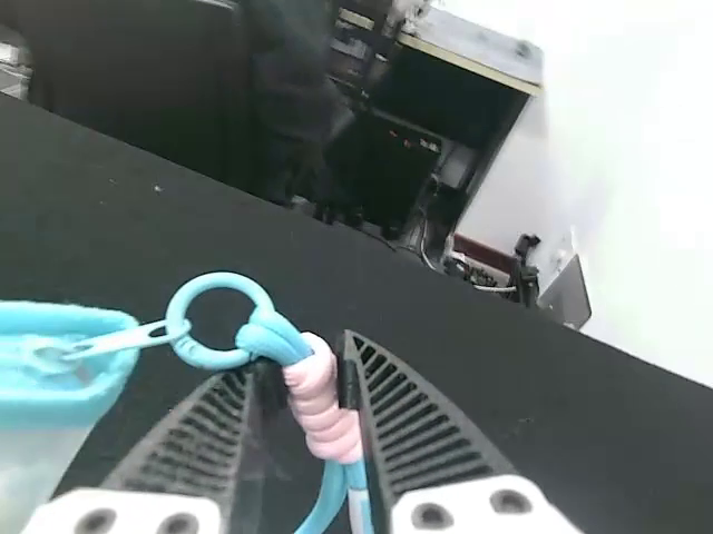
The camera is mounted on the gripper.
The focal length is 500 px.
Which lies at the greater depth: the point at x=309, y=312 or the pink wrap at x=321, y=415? The point at x=309, y=312.
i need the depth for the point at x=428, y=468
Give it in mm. 86 mm.
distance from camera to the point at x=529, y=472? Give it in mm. 350 mm.
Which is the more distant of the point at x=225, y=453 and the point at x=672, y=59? The point at x=672, y=59.
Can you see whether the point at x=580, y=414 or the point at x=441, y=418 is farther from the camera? The point at x=580, y=414.
